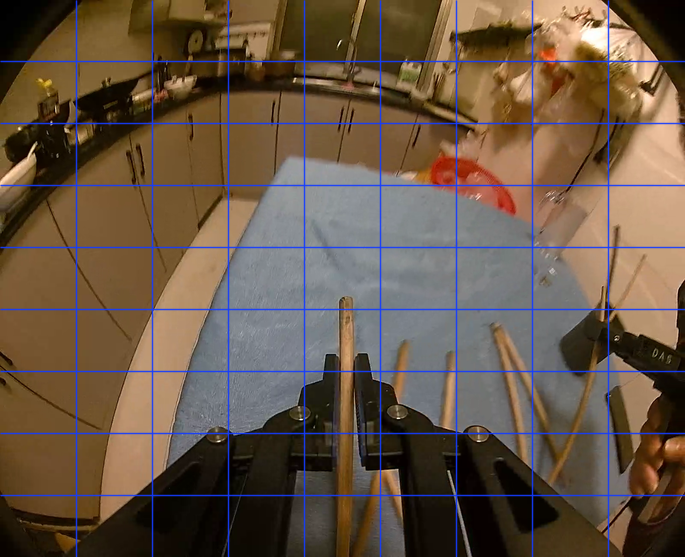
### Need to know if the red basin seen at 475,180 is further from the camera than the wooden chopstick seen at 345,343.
Yes.

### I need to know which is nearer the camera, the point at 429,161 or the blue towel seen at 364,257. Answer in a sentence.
Comparing the point at 429,161 with the blue towel seen at 364,257, the nearer to the camera is the blue towel seen at 364,257.

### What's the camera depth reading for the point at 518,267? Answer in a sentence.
The range from the camera to the point at 518,267 is 15.8 inches.

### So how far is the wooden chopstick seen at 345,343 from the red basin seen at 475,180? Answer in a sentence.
The wooden chopstick seen at 345,343 and the red basin seen at 475,180 sit about 31.7 inches from each other.

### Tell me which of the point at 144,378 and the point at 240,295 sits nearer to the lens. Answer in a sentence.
Comparing the point at 144,378 with the point at 240,295, the nearer to the camera is the point at 240,295.

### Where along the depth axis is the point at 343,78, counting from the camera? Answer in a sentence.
The photo places the point at 343,78 at a depth of 51.8 inches.

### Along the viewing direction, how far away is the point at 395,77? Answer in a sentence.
Looking through the camera, the point at 395,77 is about 53.5 inches away.

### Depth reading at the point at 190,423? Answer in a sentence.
In this image, the depth of the point at 190,423 is roughly 6.7 inches.

